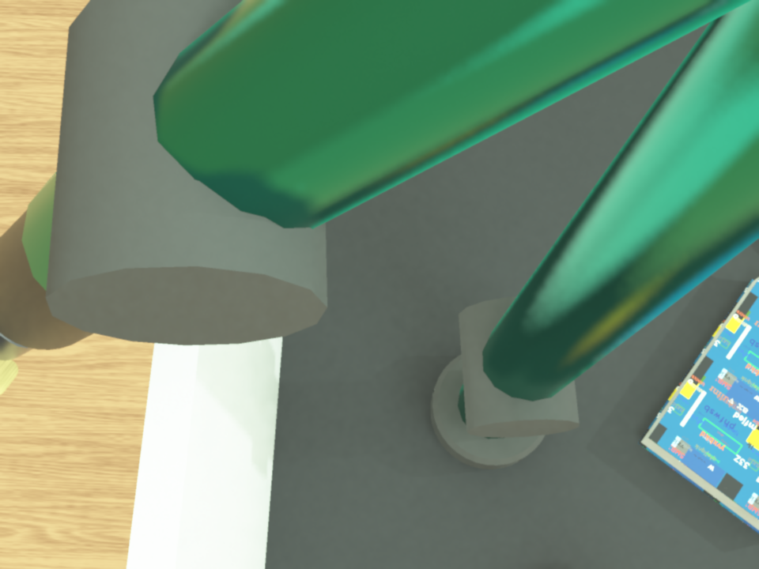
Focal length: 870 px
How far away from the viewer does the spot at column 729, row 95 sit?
21.8 centimeters.

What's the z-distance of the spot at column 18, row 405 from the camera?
150.8 centimeters.

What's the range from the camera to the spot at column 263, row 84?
18.0 centimeters.

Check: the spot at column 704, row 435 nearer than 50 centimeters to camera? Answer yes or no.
No.

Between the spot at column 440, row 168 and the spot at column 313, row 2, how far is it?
61.1 centimeters.

